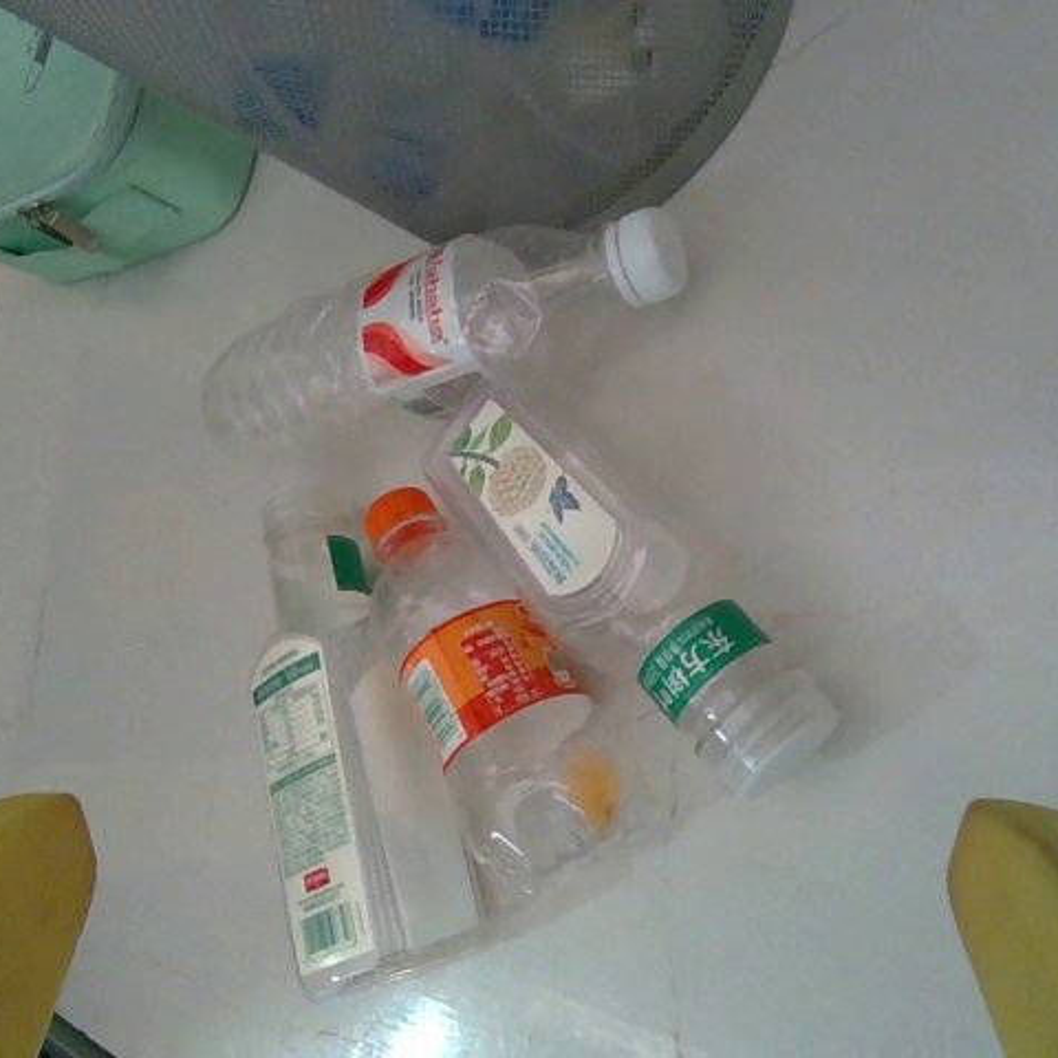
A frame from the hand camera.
Q: With image rows numbered from the top starting at zero, is the row number of the green-labelled bottle at x=702, y=662 smaller than that of the white-labelled bottle at x=311, y=838? Return JSON.
A: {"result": "yes"}
Q: Trimming a strip off just one side edge, which side, right or left, would you crop to cut out the green-labelled bottle at x=702, y=662 but keep the white-capped bottle at x=415, y=327? Return JSON.
A: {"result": "right"}
Q: If you cut the picture in two and binned the half with the green-labelled bottle at x=702, y=662, which half, right or left, did you bin? Return JSON.
A: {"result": "right"}
